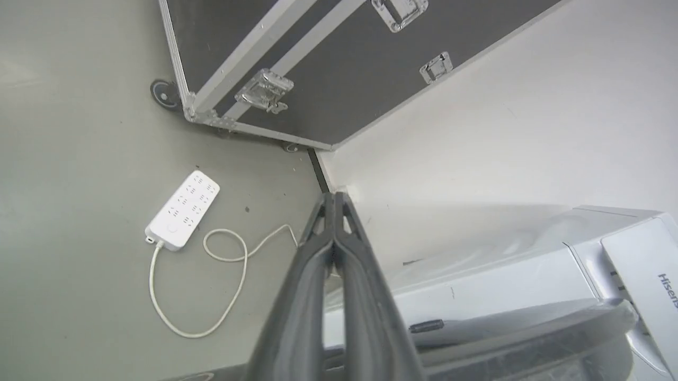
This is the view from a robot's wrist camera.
Looking through the camera, the power strip at (170, 229) is about 649 millimetres away.
Measured across, the power strip at (170, 229) comes to 99 millimetres.
